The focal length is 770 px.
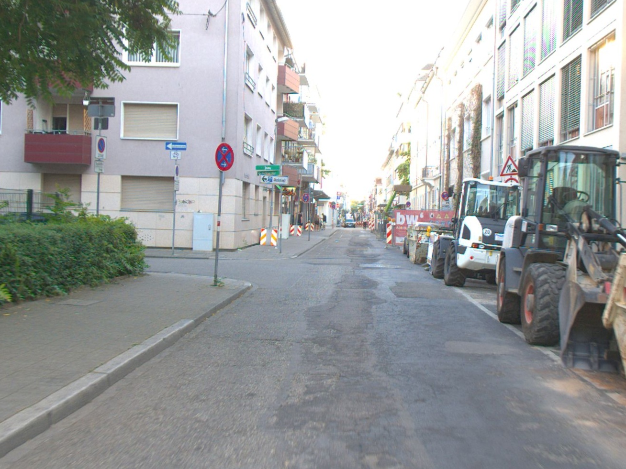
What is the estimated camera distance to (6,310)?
407 inches

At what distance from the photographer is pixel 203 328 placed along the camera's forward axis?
410 inches

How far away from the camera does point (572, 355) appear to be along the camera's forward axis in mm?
8328

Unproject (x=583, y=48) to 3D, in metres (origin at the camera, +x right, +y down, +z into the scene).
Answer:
(8.16, -5.35, 23.05)

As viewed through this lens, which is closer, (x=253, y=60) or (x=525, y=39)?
(x=525, y=39)

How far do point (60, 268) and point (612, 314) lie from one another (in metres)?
9.17

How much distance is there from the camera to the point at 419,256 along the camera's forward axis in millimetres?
26821

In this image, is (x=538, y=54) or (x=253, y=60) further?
(x=253, y=60)

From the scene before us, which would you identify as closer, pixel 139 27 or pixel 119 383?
pixel 119 383

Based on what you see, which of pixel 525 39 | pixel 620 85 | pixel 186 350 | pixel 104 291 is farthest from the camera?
pixel 525 39

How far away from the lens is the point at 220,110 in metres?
30.6

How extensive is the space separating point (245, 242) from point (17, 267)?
21.8 metres

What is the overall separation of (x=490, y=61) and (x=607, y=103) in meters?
19.5

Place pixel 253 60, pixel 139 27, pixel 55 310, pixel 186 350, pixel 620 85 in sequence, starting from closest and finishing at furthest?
1. pixel 186 350
2. pixel 55 310
3. pixel 139 27
4. pixel 620 85
5. pixel 253 60

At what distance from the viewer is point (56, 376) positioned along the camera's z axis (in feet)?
22.2

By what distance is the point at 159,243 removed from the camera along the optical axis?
1215 inches

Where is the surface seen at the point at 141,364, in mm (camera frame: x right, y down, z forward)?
(-1747, 1264, 7933)

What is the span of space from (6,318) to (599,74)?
18.3 meters

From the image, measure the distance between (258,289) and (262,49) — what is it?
24430mm

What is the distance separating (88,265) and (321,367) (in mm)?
8151

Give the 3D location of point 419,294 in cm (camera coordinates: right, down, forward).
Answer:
(204, 109, 1470)

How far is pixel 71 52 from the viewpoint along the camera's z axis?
13.7 meters

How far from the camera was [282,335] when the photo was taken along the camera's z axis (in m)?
9.60
